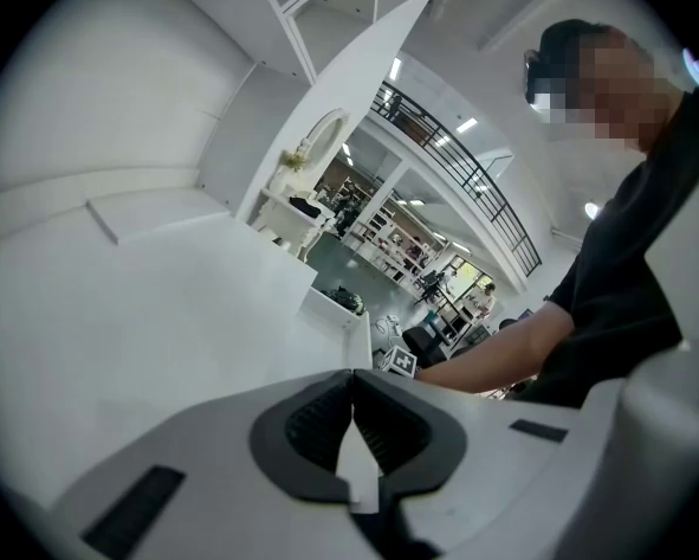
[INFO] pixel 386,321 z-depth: 2.62m.
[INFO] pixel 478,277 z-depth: 4.77m.
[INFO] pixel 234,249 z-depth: 0.44m.
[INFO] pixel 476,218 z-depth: 3.67m.
